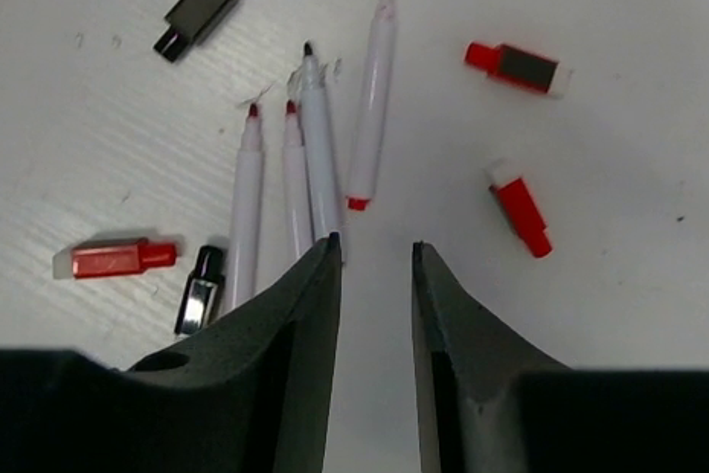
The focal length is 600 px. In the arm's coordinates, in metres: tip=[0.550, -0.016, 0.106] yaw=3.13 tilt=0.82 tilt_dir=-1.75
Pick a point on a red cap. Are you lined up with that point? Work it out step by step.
Red cap: pixel (485, 57)
Going straight down, the gripper lands at: (348, 212)
Error right in the picture ~ 0.050 m
Error up in the picture ~ 0.060 m
Picture right, in the arm's axes = (cos(yaw), sin(yaw)) = (cos(3.13), sin(3.13)) = (-1.000, 0.012)
Picture up, in the arm's axes = (-sin(yaw), cos(yaw)) = (-0.012, -1.000)
Move = error right * picture right + error up * picture up = 0.050 * (-1.000, 0.012) + 0.060 * (-0.012, -1.000) = (-0.051, -0.059) m
Target = tip + move = (0.550, -0.016) + (-0.051, -0.059) = (0.499, -0.075) m
Length of the move = sqrt((-0.051)**2 + (-0.059)**2) = 0.078 m
Lined up (within 0.02 m)? 0.078 >= 0.02, so no
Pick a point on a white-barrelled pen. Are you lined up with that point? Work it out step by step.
White-barrelled pen: pixel (296, 164)
Going straight down, the gripper lands at: (348, 212)
Error right in the picture ~ -0.020 m
Error up in the picture ~ 0.019 m
Picture right, in the arm's axes = (cos(yaw), sin(yaw)) = (cos(3.13), sin(3.13)) = (-1.000, 0.012)
Picture up, in the arm's axes = (-sin(yaw), cos(yaw)) = (-0.012, -1.000)
Move = error right * picture right + error up * picture up = -0.020 * (-1.000, 0.012) + 0.019 * (-0.012, -1.000) = (0.020, -0.019) m
Target = tip + move = (0.550, -0.016) + (0.020, -0.019) = (0.570, -0.035) m
Length of the move = sqrt(0.020**2 + (-0.019)**2) = 0.028 m
Lined up (within 0.02 m)? 0.028 >= 0.02, so no
